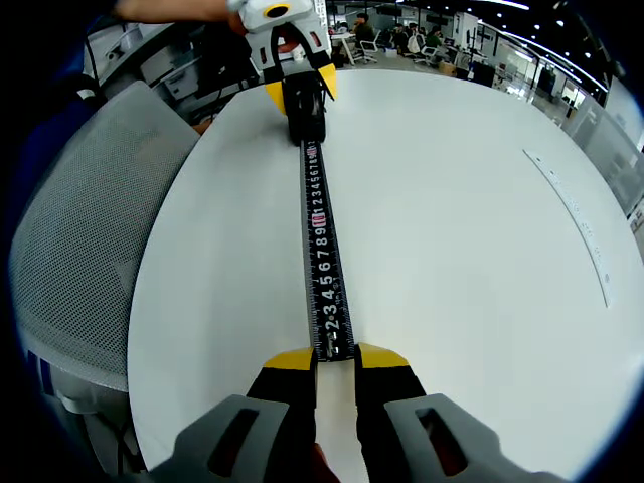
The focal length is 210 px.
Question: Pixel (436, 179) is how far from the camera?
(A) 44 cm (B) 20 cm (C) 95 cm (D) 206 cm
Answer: B

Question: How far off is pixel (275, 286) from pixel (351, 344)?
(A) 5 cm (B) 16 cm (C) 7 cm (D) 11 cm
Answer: C

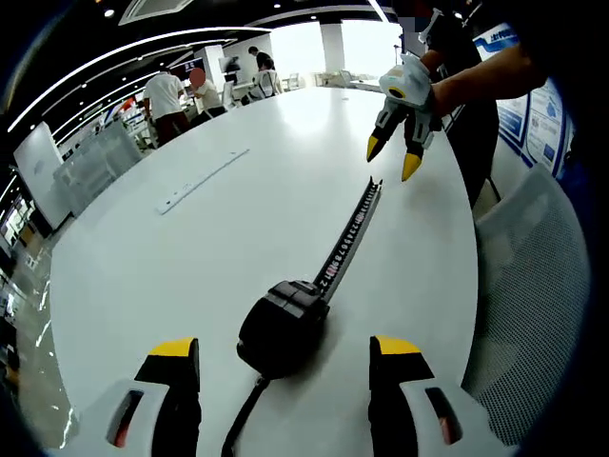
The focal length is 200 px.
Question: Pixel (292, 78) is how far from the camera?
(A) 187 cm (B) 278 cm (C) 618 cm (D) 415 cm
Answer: D

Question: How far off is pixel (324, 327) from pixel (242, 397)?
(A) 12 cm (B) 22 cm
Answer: A

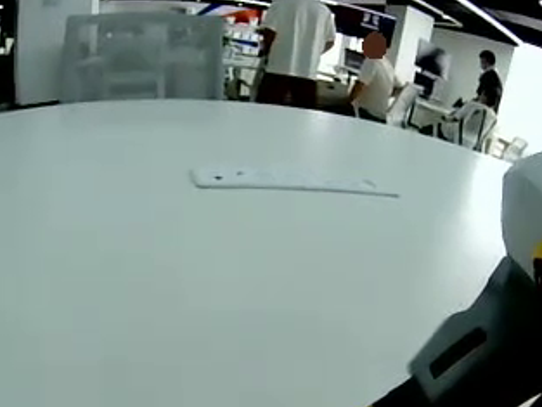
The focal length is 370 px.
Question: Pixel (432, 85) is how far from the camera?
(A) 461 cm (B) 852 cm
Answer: A

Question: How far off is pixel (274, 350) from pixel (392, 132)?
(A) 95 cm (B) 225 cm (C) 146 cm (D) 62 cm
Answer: A

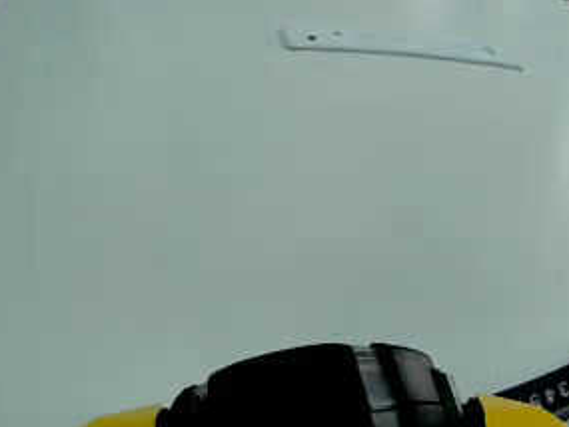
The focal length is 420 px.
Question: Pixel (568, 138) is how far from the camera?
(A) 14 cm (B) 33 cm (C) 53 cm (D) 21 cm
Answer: B

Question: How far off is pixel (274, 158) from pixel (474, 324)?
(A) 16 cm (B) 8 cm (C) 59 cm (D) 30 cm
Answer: A

